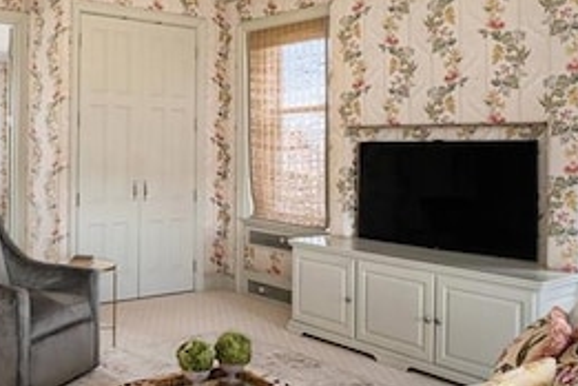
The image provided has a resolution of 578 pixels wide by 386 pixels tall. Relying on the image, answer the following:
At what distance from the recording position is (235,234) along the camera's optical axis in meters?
6.08

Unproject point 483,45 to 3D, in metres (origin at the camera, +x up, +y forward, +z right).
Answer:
(0.91, 4.41, 1.12)

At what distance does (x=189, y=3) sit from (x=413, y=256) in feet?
9.64

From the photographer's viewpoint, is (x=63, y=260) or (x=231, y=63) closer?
(x=63, y=260)

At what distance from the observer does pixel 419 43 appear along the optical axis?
4.71 m

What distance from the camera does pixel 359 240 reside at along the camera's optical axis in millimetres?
4939

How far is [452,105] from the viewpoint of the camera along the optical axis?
4.57 meters

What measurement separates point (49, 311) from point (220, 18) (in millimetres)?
3542

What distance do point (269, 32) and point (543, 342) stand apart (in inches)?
158

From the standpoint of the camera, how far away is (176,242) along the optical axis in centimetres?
582

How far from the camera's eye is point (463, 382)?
13.3ft

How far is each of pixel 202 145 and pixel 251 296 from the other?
138 centimetres

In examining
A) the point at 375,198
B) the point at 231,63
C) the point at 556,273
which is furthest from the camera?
the point at 231,63

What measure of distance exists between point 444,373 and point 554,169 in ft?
4.25

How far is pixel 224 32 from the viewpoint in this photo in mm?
6041

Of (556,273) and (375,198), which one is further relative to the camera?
(375,198)

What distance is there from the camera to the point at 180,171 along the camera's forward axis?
5.80 meters

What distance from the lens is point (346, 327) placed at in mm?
4534

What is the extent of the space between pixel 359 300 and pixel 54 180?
2462 millimetres

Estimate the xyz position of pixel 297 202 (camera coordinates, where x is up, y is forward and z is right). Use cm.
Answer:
(-7, 567, 3)

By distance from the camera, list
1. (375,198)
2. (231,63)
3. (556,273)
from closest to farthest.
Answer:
(556,273) → (375,198) → (231,63)

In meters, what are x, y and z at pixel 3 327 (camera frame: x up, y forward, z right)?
(-0.66, 3.06, -1.38)
